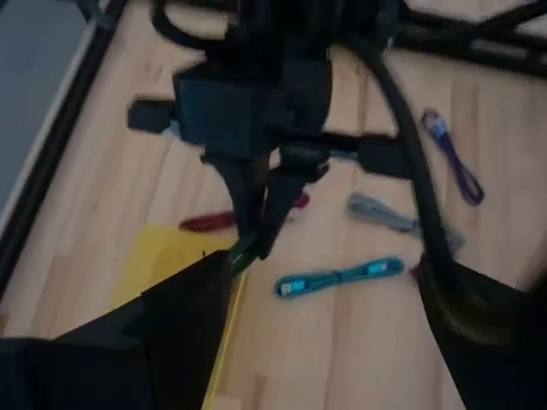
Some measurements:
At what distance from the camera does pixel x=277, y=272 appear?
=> 47 cm
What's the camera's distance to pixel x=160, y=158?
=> 51 cm
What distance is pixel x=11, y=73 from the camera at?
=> 157 cm
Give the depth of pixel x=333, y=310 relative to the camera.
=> 45 cm
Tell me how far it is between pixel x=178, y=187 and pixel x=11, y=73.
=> 151 cm
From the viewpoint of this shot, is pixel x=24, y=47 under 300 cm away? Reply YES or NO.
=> YES
